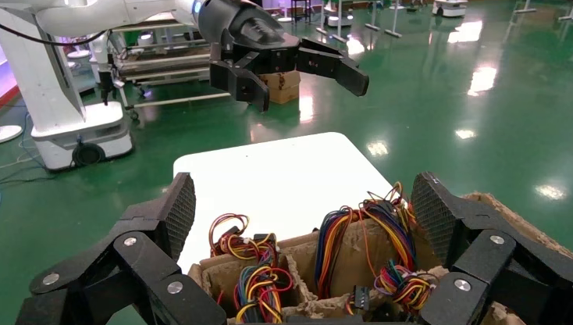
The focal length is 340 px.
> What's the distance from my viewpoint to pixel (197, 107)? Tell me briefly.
The z-distance from the camera to pixel (197, 107) is 2.74 m.
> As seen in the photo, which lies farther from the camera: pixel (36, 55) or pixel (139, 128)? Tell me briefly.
Comparing pixel (36, 55) with pixel (139, 128), the object at greater depth is pixel (139, 128).
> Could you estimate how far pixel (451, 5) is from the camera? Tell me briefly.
The z-distance from the camera to pixel (451, 5) is 5.53 m.
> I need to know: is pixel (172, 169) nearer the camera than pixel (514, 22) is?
Yes
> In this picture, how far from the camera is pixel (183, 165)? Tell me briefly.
The camera is separated from pixel (183, 165) by 1.01 m.
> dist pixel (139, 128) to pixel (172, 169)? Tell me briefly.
As the crow flies, pixel (139, 128) to pixel (172, 169) is 0.65 m.
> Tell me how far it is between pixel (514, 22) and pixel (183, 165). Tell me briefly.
Between pixel (514, 22) and pixel (183, 165), the distance is 5.97 m.
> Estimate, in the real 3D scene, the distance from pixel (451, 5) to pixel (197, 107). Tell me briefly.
In the real scene, pixel (451, 5) and pixel (197, 107) are separated by 4.87 m, point to point.
